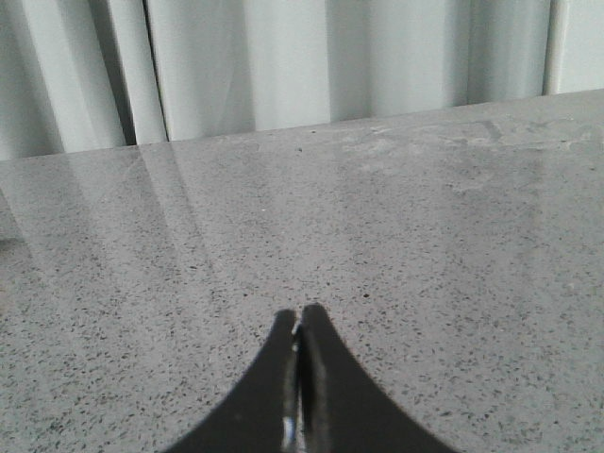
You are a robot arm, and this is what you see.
Q: how far away is the surface at (305,25) from the camera in this shot
Roughly is fine. Use a full sentence.
A: Measured from the camera, the surface at (305,25) is 604 mm away.
Q: Length of the straight line joining the surface at (156,147) and the surface at (591,128)? Roughly is fine. Use a full sentence.
A: The distance separating the surface at (156,147) and the surface at (591,128) is roughly 522 mm.
Q: I'm trying to figure out if the surface at (313,308) or the surface at (401,60) is closer to the camera. Which? Use a full sentence.
A: Depth-wise, of the surface at (313,308) and the surface at (401,60), the nearer is the surface at (313,308).
Q: Work out whether the surface at (156,147) or the surface at (591,128) is the more distant one. Use a full sentence.
A: For the surface at (156,147) versus the surface at (591,128), the deeper object is the surface at (156,147).
Q: For my depth test, please say which of the surface at (37,182) and the surface at (597,312) is the farther object. Use a full sentence.
A: Between the surface at (597,312) and the surface at (37,182), the one that lies farther from the camera is the surface at (37,182).
Q: Please give distance of the surface at (597,312) from the surface at (401,60). Roughly is fine. Use a full sentence.
A: The distance from the surface at (597,312) to the surface at (401,60) is 474 mm.
